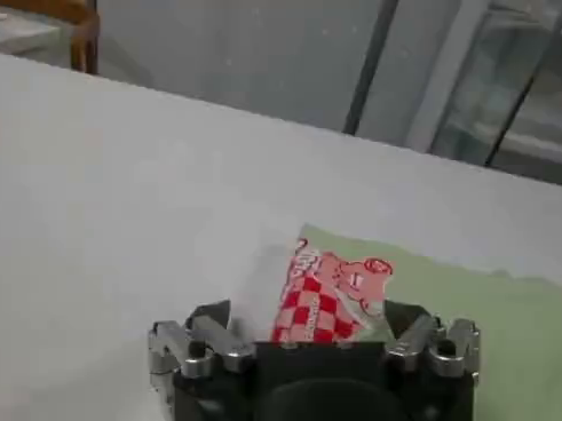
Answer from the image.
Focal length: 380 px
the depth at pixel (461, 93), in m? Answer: 1.435 metres or so.
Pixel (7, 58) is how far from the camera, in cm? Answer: It's about 55.0 centimetres away.
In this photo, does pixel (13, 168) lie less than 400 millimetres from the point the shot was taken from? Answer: yes
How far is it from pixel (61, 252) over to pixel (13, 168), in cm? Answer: Estimated: 12.2 centimetres.
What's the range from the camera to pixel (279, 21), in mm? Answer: Close to 1653 millimetres.
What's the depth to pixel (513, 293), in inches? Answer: About 12.9 inches from the camera.
